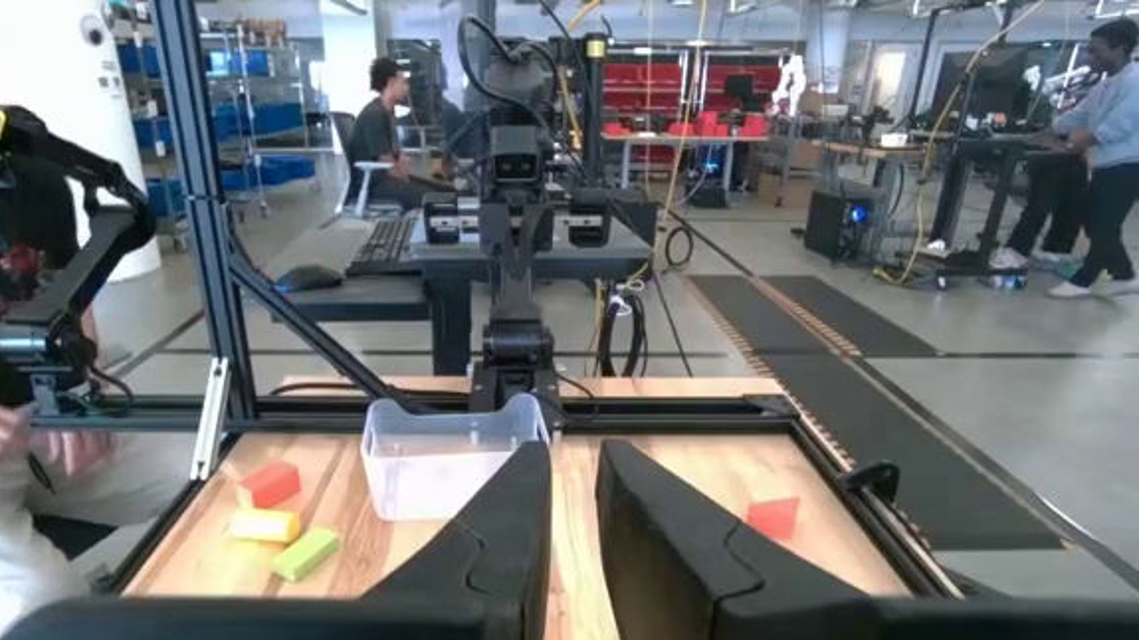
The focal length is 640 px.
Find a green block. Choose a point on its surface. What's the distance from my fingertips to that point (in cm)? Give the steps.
Where the fingertips would meet: pixel (575, 468), depth ≈ 10.9 cm
Green block: pixel (313, 545), depth ≈ 61.2 cm
Ahead = object depth − fingertip depth = 61.2 − 10.9 = 50.3 cm
Right of the fingertips ≈ -20.2 cm
Down from the fingertips ≈ 16.1 cm
Distance = √(ahead² + right² + down²) = √(50.3² + (-20.2)² + 16.1²) = 56.5 cm
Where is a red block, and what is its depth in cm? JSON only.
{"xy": [270, 486], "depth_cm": 68.4}
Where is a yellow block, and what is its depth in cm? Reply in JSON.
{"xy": [270, 526], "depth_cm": 63.1}
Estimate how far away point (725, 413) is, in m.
0.88
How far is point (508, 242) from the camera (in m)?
0.62
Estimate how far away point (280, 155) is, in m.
5.25
